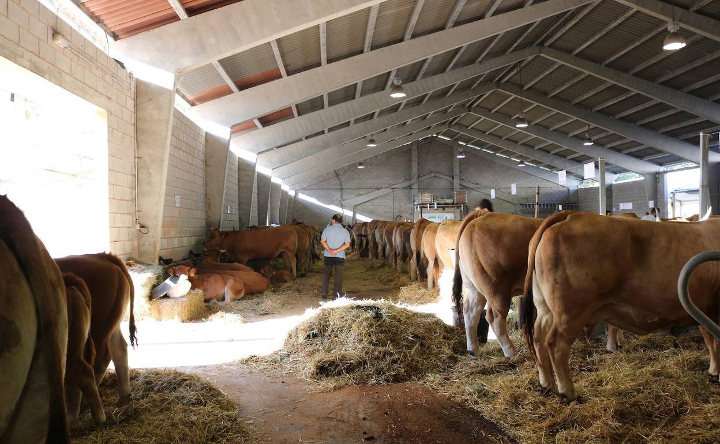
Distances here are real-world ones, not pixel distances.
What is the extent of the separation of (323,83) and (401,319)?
7.60 m

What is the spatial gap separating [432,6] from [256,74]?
176 inches

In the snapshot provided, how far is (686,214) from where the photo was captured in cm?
2622

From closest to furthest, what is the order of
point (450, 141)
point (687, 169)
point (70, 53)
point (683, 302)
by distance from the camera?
1. point (683, 302)
2. point (70, 53)
3. point (687, 169)
4. point (450, 141)

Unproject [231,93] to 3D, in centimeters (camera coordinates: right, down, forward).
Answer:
(-323, -323, 1145)

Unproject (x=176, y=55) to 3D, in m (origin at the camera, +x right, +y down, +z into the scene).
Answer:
(-3.13, -2.84, 7.76)

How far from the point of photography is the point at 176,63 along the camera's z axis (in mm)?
7785

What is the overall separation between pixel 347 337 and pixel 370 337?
295 mm

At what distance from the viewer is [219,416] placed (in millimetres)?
3611

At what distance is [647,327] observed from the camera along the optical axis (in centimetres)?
370

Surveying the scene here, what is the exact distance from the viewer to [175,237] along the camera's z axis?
34.1 feet

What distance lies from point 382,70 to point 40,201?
12.7m

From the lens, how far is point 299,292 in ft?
36.0

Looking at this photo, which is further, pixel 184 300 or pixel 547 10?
pixel 547 10

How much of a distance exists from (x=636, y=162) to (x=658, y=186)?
1682 mm

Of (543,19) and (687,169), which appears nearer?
(543,19)

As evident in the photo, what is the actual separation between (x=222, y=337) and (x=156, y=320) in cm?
157

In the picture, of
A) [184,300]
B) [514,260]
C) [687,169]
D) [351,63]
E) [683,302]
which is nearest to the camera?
[683,302]

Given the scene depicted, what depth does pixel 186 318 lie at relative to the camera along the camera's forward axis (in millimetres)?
7656

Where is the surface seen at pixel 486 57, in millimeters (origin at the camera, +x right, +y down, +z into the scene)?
(4737, -6161, 17016)

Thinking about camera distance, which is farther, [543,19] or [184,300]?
[543,19]

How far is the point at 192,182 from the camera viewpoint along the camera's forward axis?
11.6m

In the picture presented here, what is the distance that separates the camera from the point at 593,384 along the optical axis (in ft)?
12.8
